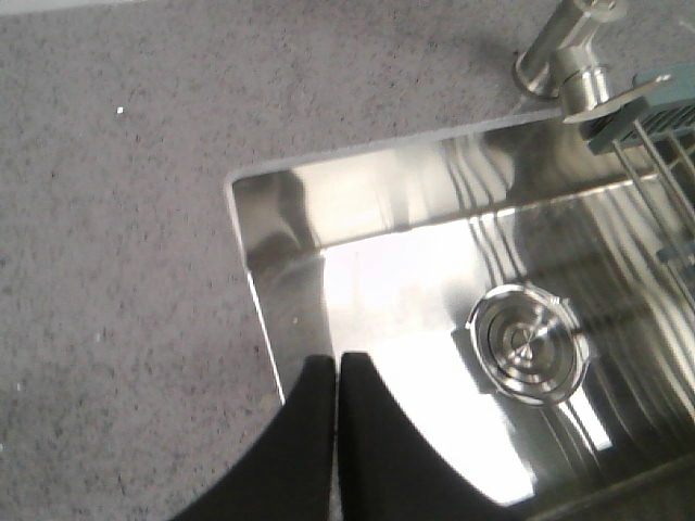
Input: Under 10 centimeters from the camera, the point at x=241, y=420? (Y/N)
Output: N
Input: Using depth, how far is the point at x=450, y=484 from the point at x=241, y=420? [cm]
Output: 28.2
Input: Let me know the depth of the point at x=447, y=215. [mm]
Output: 608
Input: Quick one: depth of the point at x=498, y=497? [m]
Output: 0.527
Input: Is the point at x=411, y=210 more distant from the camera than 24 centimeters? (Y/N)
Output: Y
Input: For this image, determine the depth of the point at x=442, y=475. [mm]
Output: 72
